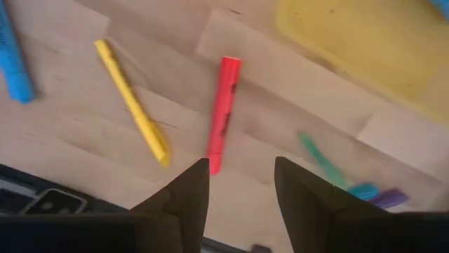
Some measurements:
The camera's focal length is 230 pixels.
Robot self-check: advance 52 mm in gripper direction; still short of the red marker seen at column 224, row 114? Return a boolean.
true
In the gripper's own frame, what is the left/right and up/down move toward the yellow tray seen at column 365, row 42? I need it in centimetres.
The in-plane displacement from the gripper axis to the yellow tray seen at column 365, row 42 amounts to 12.1 cm to the right and 5.6 cm up.
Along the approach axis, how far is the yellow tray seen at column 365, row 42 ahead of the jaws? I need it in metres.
Around 0.127 m to go.
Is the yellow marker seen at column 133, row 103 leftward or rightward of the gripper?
Left, judging by the image.
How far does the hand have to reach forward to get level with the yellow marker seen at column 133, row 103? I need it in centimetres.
Around 11.8 cm forward.
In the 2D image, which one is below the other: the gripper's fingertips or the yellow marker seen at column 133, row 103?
In the 2D image, the gripper's fingertips are below the yellow marker seen at column 133, row 103.
